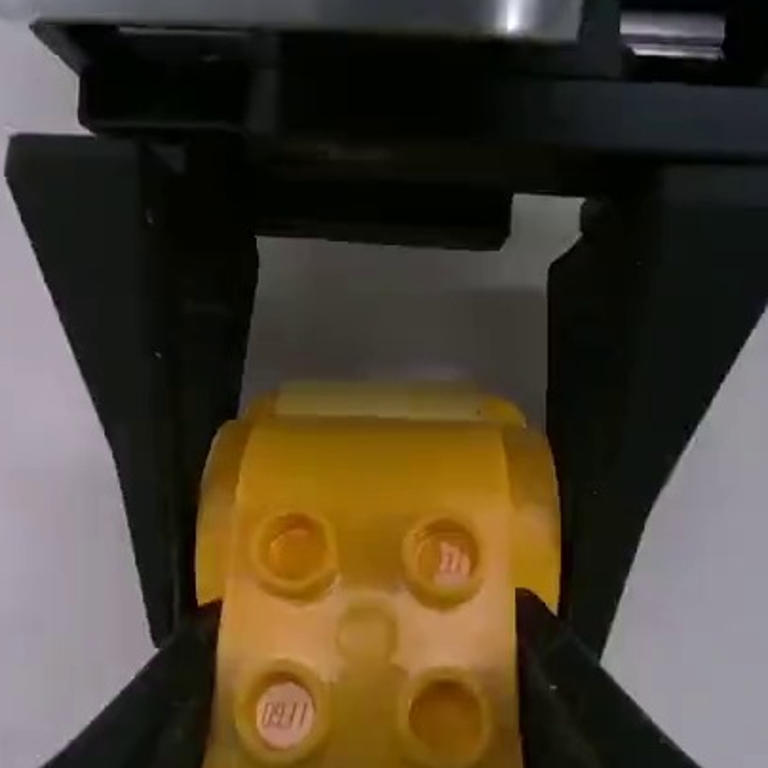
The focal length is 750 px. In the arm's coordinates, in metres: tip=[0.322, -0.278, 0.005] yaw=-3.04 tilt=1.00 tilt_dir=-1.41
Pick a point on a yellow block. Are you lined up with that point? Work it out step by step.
Yellow block: pixel (371, 535)
Spot straight below the gripper: (367, 635)
Error right in the image ≈ 0.003 m
Error up in the image ≈ 0.007 m
Image right, in the arm's axes = (cos(yaw), sin(yaw)) = (cos(-3.04), sin(-3.04)) = (-0.995, -0.101)
Image up, in the arm's axes = (-sin(yaw), cos(yaw)) = (0.101, -0.995)
Move = error right × image right + error up × image up = 0.003 × (-0.995, -0.101) + 0.007 × (0.101, -0.995) = (-0.002, -0.007) m
Target = tip + move = (0.322, -0.278) + (-0.002, -0.007) = (0.320, -0.285) m
Distance to move = √((-0.002)² + (-0.007)²) = 0.007 m
Lined up (within 0.02 m)? 0.007 < 0.02, so yes
